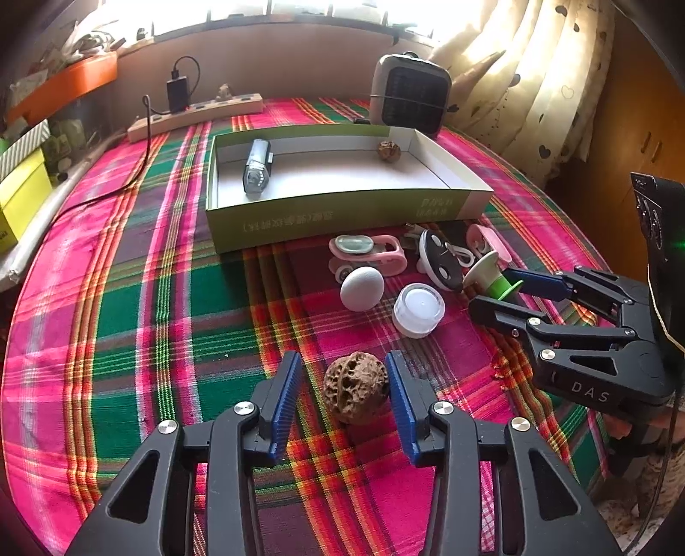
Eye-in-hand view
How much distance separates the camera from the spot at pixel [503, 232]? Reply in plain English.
The spot at pixel [503, 232] sits about 0.231 metres away.

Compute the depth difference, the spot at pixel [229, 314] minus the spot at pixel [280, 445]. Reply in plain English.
0.068 metres behind.

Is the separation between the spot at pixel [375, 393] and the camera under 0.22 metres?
Yes

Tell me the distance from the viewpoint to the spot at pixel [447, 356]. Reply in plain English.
0.140 metres or so.

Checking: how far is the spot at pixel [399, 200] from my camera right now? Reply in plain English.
Estimated at 0.178 metres.

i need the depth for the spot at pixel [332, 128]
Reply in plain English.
0.250 metres from the camera.

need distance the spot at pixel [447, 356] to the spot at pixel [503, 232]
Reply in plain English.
roughly 0.171 metres

